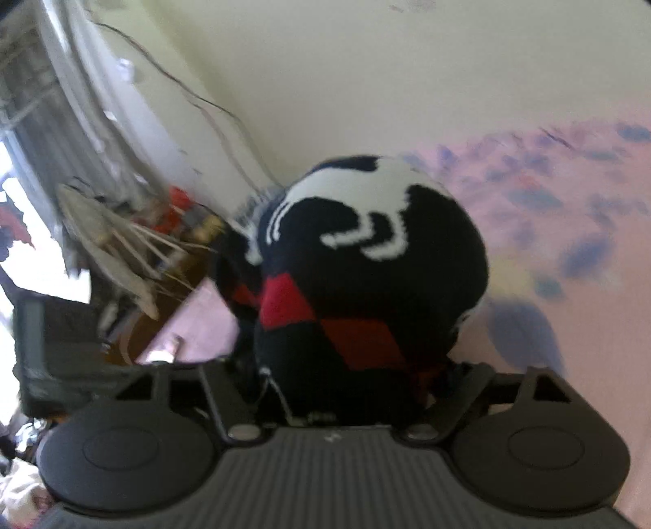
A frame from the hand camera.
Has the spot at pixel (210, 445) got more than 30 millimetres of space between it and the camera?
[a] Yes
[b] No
a
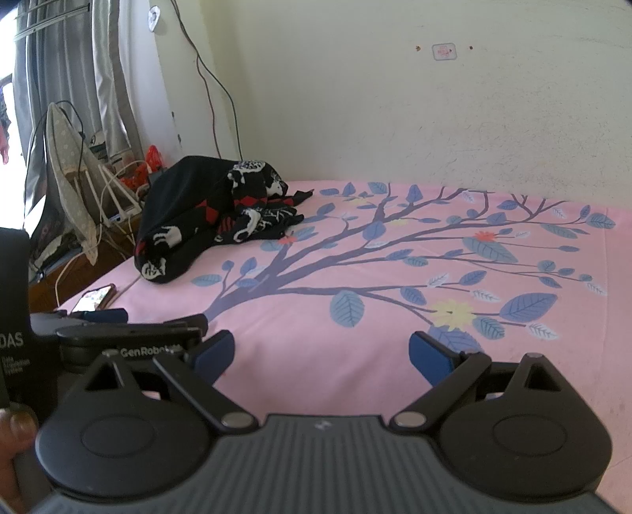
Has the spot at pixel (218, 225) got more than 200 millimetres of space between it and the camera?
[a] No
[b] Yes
b
